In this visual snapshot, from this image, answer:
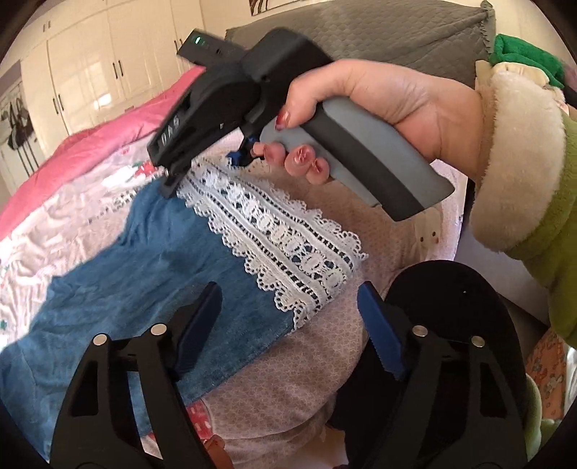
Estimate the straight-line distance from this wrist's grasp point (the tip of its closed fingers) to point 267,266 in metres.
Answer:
0.023

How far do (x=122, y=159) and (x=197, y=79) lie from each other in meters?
0.537

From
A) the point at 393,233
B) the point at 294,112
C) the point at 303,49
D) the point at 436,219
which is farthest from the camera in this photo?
the point at 436,219

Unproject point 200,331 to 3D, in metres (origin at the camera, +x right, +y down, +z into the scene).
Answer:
(-0.037, 0.042, 0.081)

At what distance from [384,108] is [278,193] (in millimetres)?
123

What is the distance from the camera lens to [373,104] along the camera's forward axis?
0.311 feet

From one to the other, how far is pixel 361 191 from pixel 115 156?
2.270 feet

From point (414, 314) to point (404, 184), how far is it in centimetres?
9.1

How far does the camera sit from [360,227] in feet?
0.610

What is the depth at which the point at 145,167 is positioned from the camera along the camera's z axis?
37.5 centimetres

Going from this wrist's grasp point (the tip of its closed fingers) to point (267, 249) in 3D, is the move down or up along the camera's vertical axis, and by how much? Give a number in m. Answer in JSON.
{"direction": "up", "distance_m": 0.021}

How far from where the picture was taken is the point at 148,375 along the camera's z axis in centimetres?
4.6

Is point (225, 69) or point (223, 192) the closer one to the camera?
point (225, 69)

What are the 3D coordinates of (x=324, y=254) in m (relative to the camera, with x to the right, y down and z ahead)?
(0.024, 0.016, 0.144)

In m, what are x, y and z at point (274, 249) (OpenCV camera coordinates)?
(-0.009, 0.014, 0.155)

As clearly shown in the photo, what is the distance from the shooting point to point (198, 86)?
3.90 inches

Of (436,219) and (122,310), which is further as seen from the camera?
(436,219)

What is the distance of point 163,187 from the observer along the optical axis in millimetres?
186

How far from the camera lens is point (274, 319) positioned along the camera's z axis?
0.395 feet

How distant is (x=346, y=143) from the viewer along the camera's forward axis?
0.113 meters

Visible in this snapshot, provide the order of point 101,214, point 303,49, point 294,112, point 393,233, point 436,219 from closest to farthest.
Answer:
point 303,49
point 294,112
point 393,233
point 436,219
point 101,214

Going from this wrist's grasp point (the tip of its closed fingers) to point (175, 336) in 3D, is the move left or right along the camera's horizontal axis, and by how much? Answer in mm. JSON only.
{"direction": "left", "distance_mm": 41}

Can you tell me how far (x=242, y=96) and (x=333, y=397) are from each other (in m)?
0.199

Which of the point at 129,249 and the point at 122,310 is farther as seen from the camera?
the point at 129,249

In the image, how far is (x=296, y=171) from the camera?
0.134 metres

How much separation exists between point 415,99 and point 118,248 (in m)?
0.292

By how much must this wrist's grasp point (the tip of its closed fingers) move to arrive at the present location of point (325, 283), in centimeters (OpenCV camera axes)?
(2.3, -0.2, 0.0)
